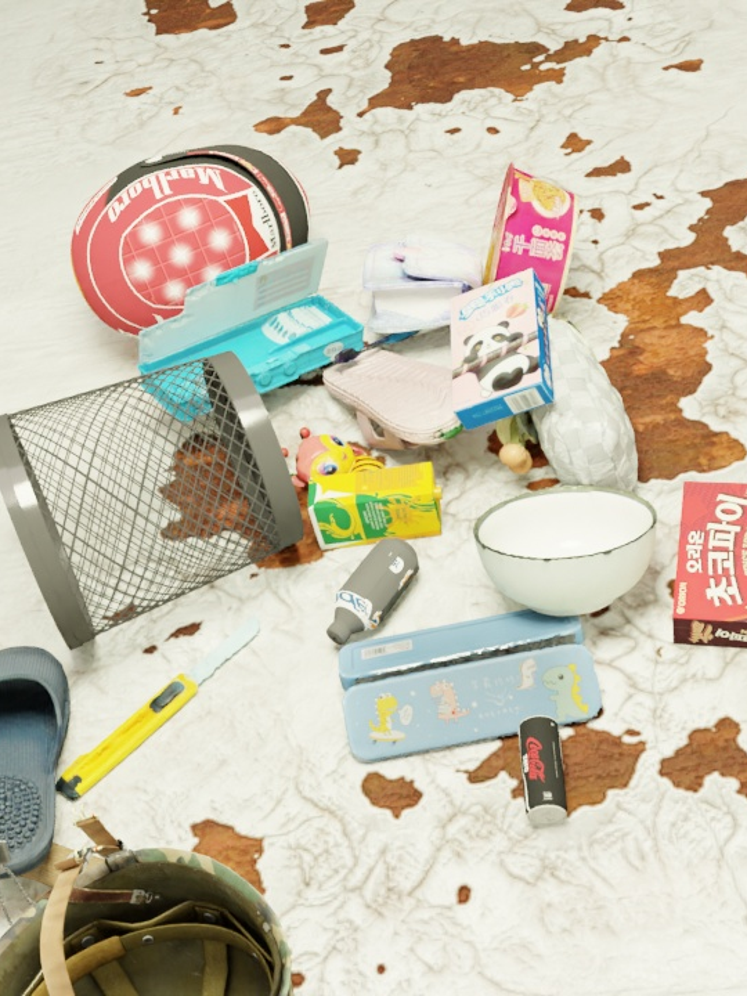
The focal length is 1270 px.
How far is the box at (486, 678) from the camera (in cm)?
104.2
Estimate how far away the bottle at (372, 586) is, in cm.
111.8
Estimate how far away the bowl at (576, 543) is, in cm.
107.1
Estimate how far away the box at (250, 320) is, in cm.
129.2
